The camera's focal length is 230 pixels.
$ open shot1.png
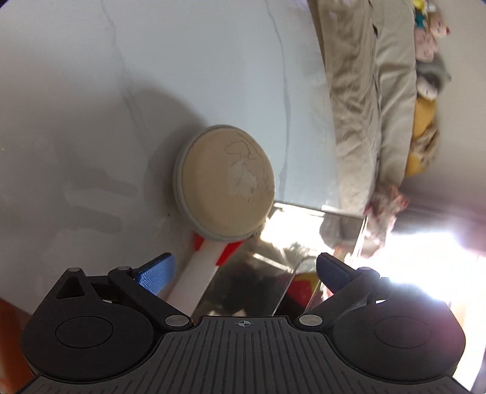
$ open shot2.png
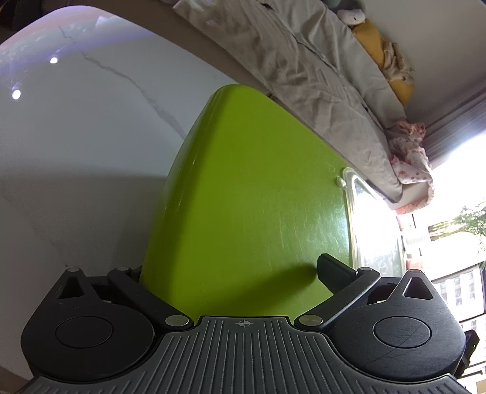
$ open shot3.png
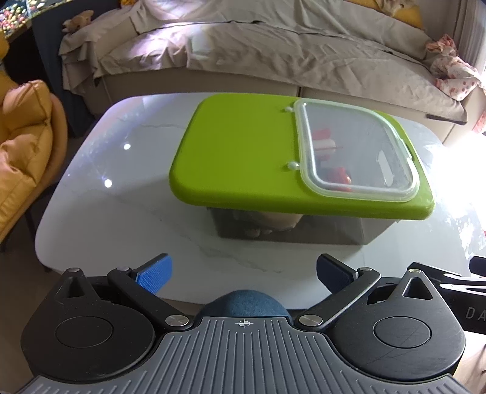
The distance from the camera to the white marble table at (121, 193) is 16.9 in.
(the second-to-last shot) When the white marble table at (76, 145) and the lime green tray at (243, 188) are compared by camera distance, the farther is the white marble table.
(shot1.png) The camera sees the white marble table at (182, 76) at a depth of 5.9 in.
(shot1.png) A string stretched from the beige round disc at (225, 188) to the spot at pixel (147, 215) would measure 2.4 in.
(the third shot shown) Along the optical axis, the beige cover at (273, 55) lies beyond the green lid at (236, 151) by 22.8 in.
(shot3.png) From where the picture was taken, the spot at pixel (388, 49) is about 40.7 in away.
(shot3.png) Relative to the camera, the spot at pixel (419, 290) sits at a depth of 2.9 in.
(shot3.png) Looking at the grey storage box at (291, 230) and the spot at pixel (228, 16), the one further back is the spot at pixel (228, 16).
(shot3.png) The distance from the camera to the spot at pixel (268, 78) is 37.6 in.
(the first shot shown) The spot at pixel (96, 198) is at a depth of 4.7 in.
